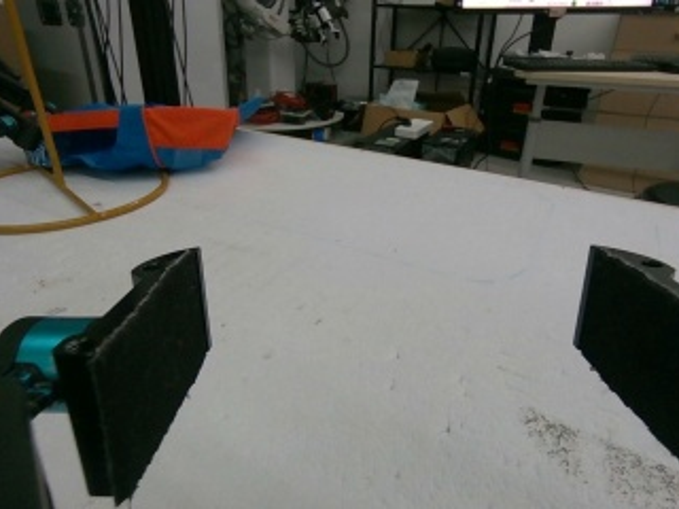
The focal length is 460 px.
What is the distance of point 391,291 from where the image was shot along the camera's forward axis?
0.245m

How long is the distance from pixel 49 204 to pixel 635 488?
38.6 centimetres

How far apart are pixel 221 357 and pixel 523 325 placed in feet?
0.460

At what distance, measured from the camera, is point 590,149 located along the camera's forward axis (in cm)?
164.7

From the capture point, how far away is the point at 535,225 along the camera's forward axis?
12.78 inches

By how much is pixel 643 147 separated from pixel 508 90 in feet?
3.099

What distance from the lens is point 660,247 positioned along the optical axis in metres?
0.298

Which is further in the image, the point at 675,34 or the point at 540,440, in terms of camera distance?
the point at 675,34

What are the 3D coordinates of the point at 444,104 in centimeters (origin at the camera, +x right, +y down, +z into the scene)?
(57.5, -81.9, 251.7)

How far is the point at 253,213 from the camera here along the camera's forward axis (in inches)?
13.29

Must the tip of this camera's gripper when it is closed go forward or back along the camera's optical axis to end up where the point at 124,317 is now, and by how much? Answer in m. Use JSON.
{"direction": "back", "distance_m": 0.044}

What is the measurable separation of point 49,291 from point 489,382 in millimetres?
220

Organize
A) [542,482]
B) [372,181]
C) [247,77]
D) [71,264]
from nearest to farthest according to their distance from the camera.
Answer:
[542,482], [71,264], [372,181], [247,77]

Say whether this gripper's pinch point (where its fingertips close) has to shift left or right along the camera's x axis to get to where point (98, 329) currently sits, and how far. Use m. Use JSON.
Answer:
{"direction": "left", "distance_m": 0.044}

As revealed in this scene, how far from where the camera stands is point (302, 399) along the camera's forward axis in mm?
176

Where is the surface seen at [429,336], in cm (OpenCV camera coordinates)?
(4.2, 3.8, 21.2)

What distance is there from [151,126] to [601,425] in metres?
0.364

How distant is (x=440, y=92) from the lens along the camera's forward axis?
2.893 m

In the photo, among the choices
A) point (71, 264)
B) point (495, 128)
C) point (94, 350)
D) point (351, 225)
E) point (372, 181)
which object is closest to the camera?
point (94, 350)

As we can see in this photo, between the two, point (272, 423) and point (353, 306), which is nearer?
point (272, 423)

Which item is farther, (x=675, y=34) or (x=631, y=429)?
(x=675, y=34)

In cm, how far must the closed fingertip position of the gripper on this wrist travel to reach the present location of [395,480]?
7.4

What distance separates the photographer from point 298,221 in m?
0.323

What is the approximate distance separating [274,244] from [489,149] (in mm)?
2485

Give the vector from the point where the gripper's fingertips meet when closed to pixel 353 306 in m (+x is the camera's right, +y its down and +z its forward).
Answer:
(-0.003, 0.020, 0.120)

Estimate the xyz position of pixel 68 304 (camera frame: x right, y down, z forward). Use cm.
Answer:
(-13.5, 2.5, 23.0)

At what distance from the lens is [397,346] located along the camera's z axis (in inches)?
8.07
